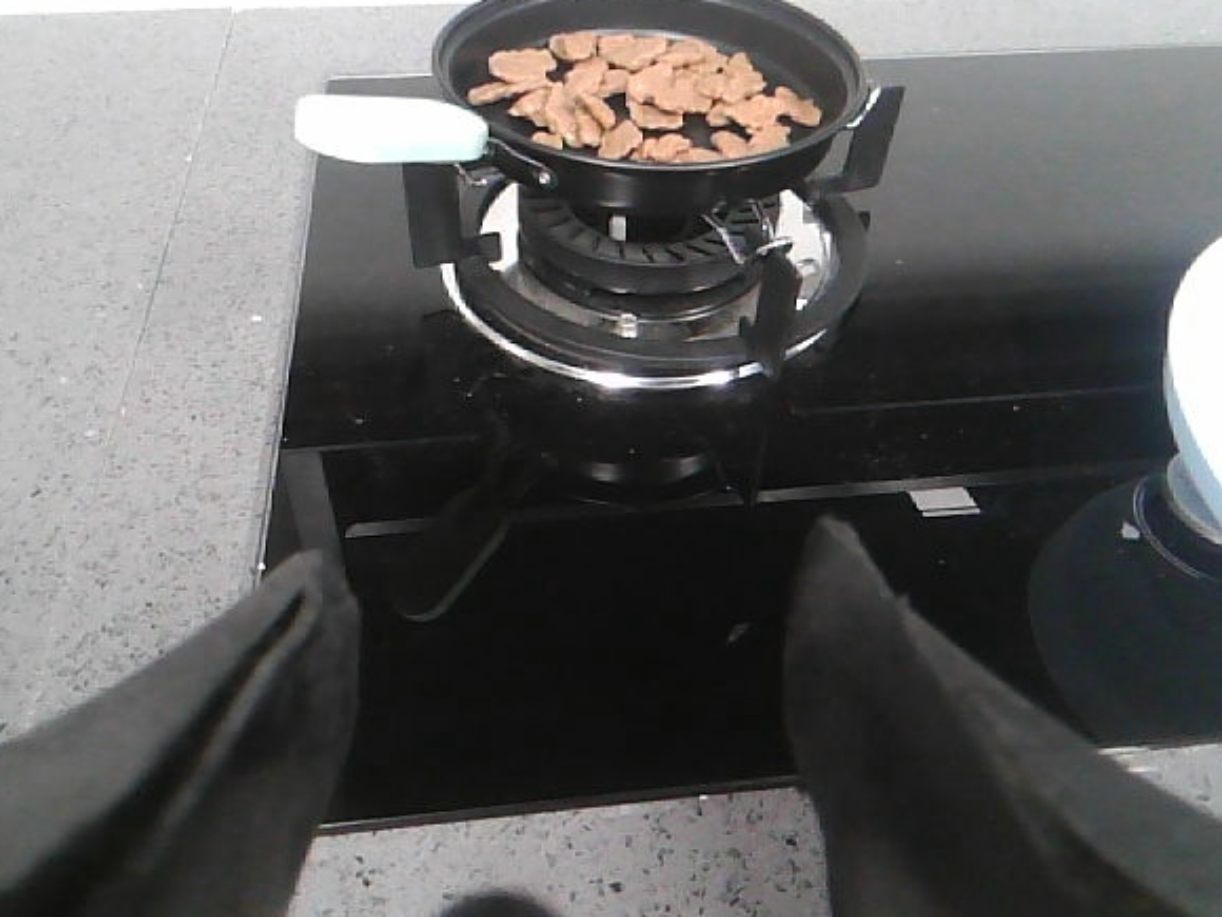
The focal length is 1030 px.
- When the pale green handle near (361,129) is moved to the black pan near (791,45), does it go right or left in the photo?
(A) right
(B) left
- A
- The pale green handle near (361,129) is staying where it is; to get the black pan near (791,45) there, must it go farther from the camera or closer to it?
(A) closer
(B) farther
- A
